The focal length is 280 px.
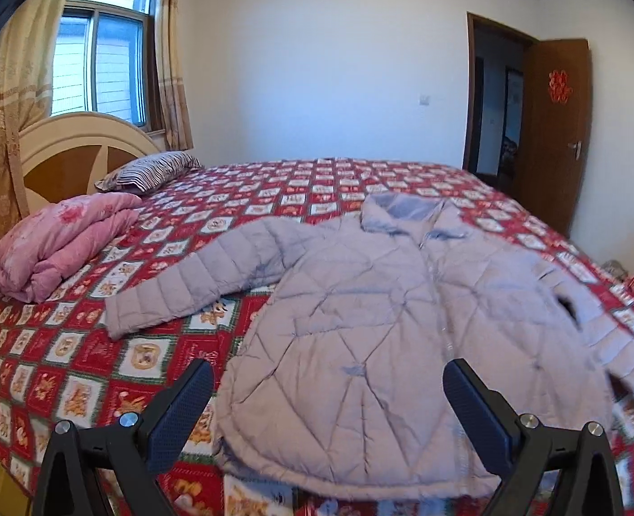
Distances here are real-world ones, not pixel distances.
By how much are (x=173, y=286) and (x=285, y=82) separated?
2175mm

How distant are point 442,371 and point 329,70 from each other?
94.43 inches

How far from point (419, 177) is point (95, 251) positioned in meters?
1.266

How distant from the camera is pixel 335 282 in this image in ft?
1.352

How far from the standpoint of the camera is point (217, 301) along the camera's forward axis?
42.7cm

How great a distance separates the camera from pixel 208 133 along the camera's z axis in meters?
2.148

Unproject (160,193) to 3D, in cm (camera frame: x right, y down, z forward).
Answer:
(-74.3, -31.6, 114.4)

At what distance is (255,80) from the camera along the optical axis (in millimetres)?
1962

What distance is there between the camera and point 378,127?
218.9 centimetres

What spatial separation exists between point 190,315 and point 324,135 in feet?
7.139

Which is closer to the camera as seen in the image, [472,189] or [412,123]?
[472,189]

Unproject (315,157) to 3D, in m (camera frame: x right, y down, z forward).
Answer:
(-0.018, -0.877, 2.310)

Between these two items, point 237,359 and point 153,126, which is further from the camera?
point 153,126

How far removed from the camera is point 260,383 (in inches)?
10.38

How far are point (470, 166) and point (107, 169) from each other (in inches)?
175.50

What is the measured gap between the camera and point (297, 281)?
424 mm

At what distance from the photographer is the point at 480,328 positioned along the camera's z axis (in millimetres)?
295

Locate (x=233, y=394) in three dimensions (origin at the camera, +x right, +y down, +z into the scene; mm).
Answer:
(-86, 136, 247)

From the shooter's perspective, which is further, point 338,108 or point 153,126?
point 338,108

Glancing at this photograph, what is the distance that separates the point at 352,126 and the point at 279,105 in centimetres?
65.0

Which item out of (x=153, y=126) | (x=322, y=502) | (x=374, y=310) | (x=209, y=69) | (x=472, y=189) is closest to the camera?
(x=322, y=502)

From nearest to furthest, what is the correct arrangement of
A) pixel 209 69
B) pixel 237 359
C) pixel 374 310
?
pixel 237 359
pixel 374 310
pixel 209 69

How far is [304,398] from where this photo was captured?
24.7 centimetres
